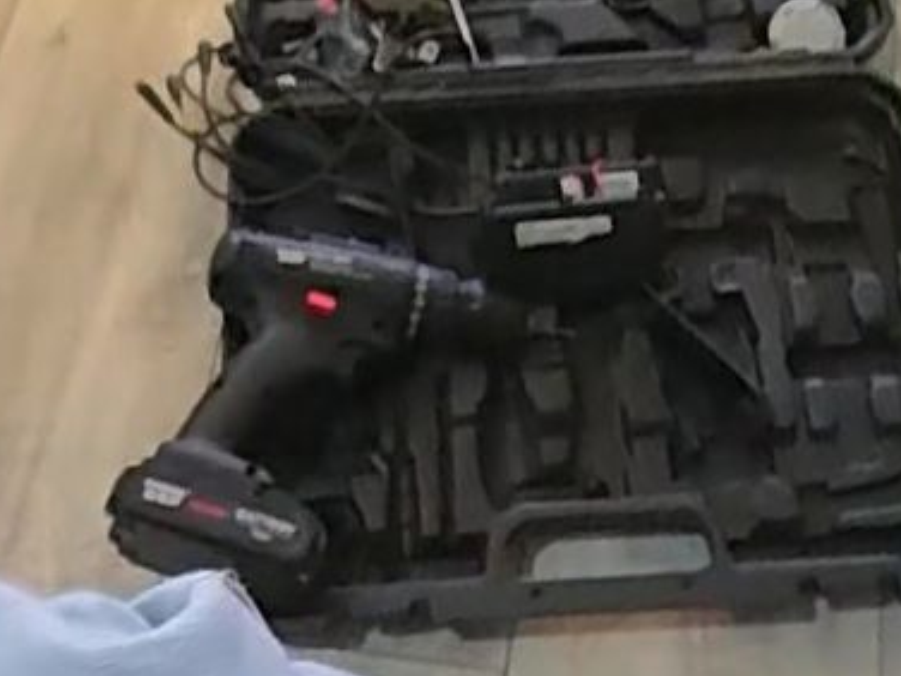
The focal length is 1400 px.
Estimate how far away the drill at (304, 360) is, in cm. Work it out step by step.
Opposite edges: (414, 258), (263, 612)
True size ≈ 20.6 cm
Apparent size = √((414 − 263)² + (612 − 258)²) = 385 px
Distance = focal length × true size ÷ apparent size = 1400 × 20.6 ÷ 385 = 74.9 cm
